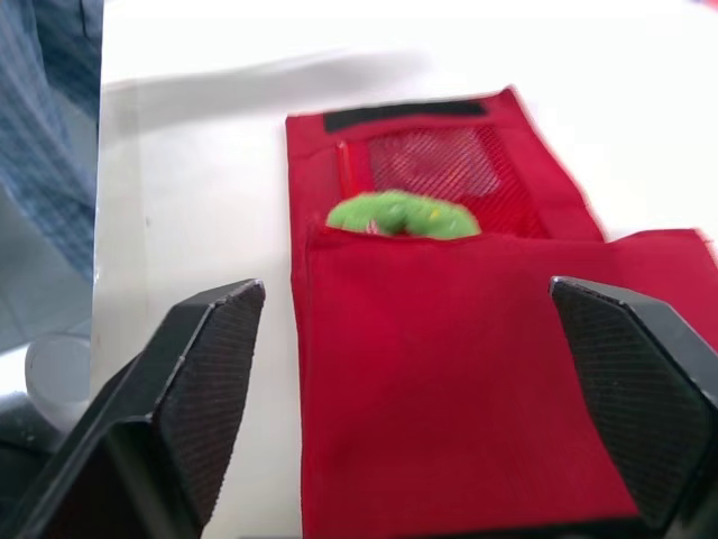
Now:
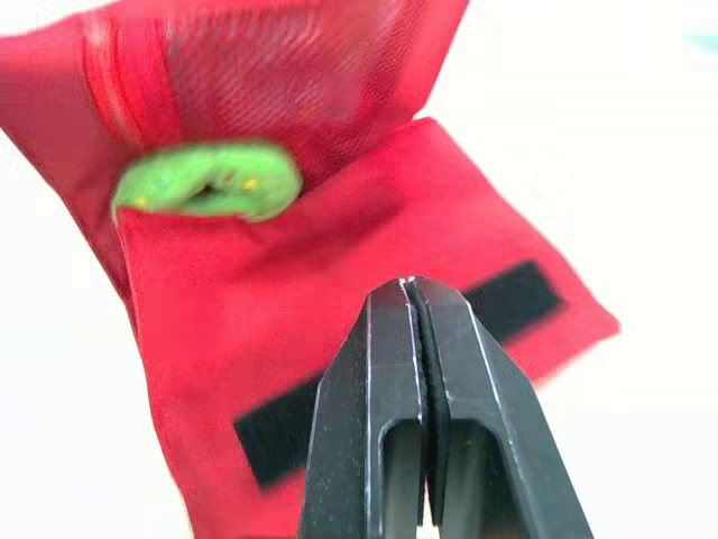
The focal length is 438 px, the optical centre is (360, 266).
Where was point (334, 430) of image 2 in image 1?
on the gripper
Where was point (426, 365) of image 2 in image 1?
on the gripper
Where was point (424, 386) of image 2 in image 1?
on the gripper
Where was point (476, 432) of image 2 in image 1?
on the gripper
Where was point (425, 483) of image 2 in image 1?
on the gripper
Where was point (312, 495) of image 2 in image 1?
on the gripper
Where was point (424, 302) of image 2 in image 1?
moved
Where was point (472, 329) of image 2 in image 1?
on the gripper
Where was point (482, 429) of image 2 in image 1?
on the gripper
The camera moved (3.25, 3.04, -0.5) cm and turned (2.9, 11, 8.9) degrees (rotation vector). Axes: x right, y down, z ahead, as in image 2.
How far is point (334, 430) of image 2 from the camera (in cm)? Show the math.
In image 1: it moves with the camera, so can't triangulate
Estimated depth ≈ 5.8 cm
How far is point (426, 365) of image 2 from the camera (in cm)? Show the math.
In image 1: it moves with the camera, so can't triangulate
Estimated depth ≈ 6.5 cm
